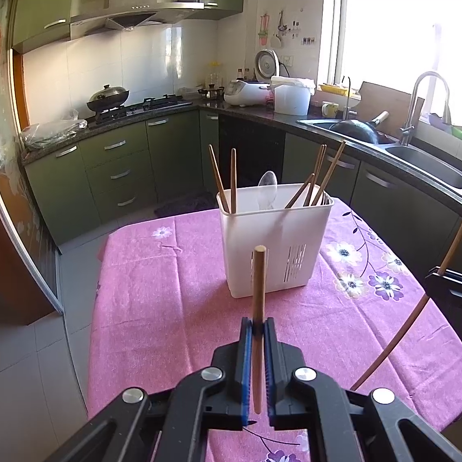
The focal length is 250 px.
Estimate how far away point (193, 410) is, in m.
0.061
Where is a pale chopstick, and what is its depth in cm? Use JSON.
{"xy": [223, 196], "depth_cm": 31.0}
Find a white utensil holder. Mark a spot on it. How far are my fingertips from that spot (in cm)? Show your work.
Where the fingertips would meet: pixel (255, 329), depth: about 13.1 cm
White utensil holder: pixel (291, 233), depth: about 32.0 cm
Forward = object depth - fingertip depth = 32.0 - 13.1 = 18.9 cm
Right of the fingertips: about 4.6 cm
Down from the fingertips: about -7.4 cm
Total distance = sqrt(forward^2 + right^2 + down^2) = sqrt(18.9^2 + 4.6^2 + (-7.4)^2) = 20.8 cm
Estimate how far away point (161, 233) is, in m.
0.509
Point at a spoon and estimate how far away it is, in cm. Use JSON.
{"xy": [266, 196], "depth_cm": 33.5}
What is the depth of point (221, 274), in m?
0.427
